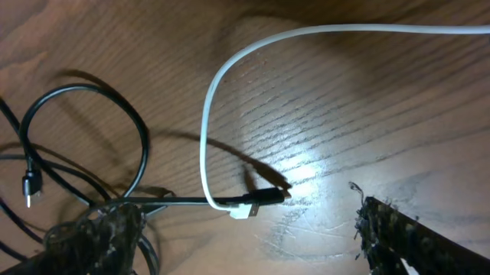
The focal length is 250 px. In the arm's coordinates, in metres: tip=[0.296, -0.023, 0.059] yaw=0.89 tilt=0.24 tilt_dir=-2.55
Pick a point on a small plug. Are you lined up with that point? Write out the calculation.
Small plug: at (33, 178)
Where the gripper would land: (269, 151)
Error right in the picture ~ -0.211 m
Error up in the picture ~ -0.048 m
Picture right, in the arm's axes = (cos(yaw), sin(yaw)) = (cos(0.89), sin(0.89)) = (0.629, 0.777)
Picture up, in the arm's axes = (-sin(yaw), cos(yaw)) = (-0.777, 0.629)
Move = error right * picture right + error up * picture up = -0.211 * (0.629, 0.777) + (-0.048) * (-0.777, 0.629) = (-0.095, -0.194) m
Target = tip + move = (0.296, -0.023) + (-0.095, -0.194) = (0.201, -0.217) m
Distance to move = sqrt((-0.095)**2 + (-0.194)**2) = 0.216 m
Lined up (within 0.02 m)? 0.216 >= 0.02, so no
